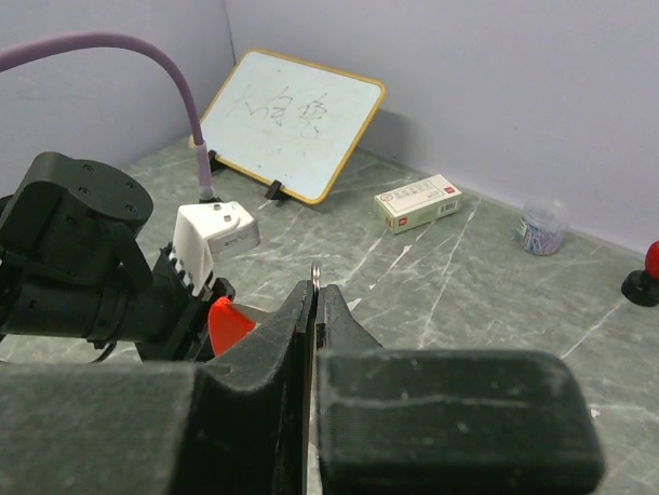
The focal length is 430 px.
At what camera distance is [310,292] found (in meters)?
0.132

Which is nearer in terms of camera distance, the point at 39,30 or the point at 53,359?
the point at 53,359

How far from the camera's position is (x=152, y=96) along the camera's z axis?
76.1 cm

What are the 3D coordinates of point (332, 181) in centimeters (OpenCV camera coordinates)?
(0.4, -9.5, 60.8)

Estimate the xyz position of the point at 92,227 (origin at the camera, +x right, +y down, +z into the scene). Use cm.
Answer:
(-13.8, -1.2, 24.6)

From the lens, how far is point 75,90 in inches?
25.73

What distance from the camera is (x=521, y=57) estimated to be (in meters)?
0.528

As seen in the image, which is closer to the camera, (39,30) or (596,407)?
(596,407)

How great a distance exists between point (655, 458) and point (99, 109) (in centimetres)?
84.6

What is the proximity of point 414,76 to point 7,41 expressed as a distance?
0.567 m

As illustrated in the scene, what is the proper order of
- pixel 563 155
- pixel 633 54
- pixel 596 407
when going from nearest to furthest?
1. pixel 596 407
2. pixel 633 54
3. pixel 563 155

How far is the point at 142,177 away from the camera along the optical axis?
72.0 centimetres

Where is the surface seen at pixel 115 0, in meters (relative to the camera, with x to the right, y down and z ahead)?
(-0.331, -0.381, 0.646)

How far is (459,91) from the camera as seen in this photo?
23.92 inches

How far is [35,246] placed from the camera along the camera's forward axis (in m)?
0.241

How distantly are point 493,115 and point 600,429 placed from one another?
1.352ft

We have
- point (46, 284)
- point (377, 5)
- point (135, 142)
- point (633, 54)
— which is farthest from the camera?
point (135, 142)

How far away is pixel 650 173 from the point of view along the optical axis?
19.91 inches

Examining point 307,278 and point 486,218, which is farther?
point 486,218

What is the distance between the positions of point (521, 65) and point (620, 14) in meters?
0.115

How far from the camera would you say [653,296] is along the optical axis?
1.563 feet

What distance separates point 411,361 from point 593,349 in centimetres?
50.6

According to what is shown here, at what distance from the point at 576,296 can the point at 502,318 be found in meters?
0.101
